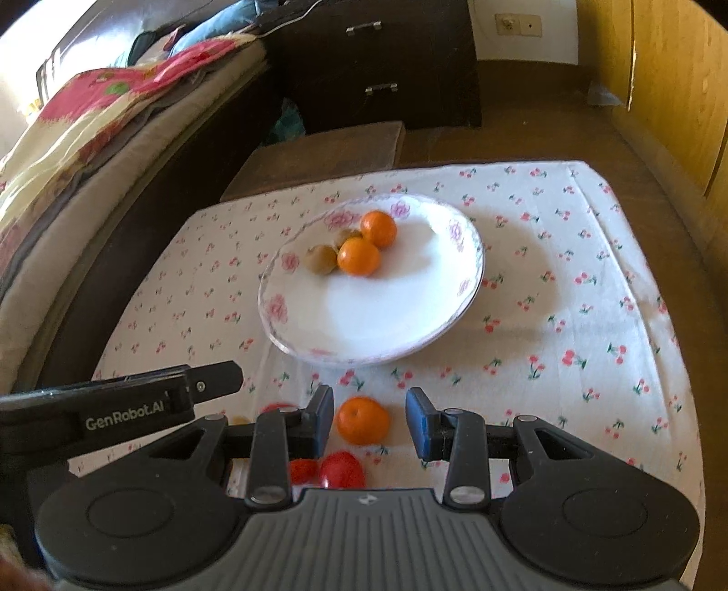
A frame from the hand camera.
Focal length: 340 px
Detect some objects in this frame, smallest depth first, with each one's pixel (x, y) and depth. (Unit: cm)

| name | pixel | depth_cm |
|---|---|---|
| red fruit | [340, 469] | 18.9 |
| red fruit | [301, 471] | 19.6 |
| orange fruit | [359, 420] | 20.4 |
| white floral plate | [433, 271] | 27.6 |
| orange fruit | [357, 256] | 27.8 |
| orange fruit | [377, 227] | 28.7 |
| brown round fruit | [321, 259] | 29.3 |
| brown round fruit | [342, 235] | 30.2 |
| wooden stool | [355, 150] | 44.9 |
| bed | [174, 202] | 49.7 |
| dark wooden drawer cabinet | [346, 62] | 74.6 |

